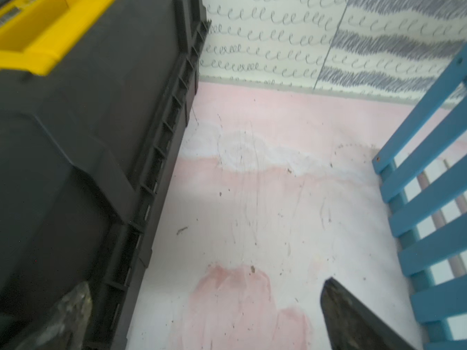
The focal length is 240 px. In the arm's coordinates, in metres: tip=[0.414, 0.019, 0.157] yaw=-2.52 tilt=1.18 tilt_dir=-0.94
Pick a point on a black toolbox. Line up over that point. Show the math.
Black toolbox: pixel (44, 217)
Spot straight below the gripper: (208, 338)
Error right in the image ≈ -0.063 m
Error up in the image ≈ 0.020 m
Image right, in the arm's axes = (cos(yaw), sin(yaw)) = (cos(-2.52), sin(-2.52)) = (-0.813, -0.582)
Image up, in the arm's axes = (-sin(yaw), cos(yaw)) = (0.582, -0.813)
Move = error right × image right + error up × image up = -0.063 × (-0.813, -0.582) + 0.020 × (0.582, -0.813) = (0.063, 0.020) m
Goal = tip + move = (0.414, 0.019) + (0.063, 0.020) = (0.477, 0.039) m
Length of the move = √(0.063² + 0.020²) = 0.066 m
Already lined up (within 0.02 m)? 0.066 ≥ 0.02, so no
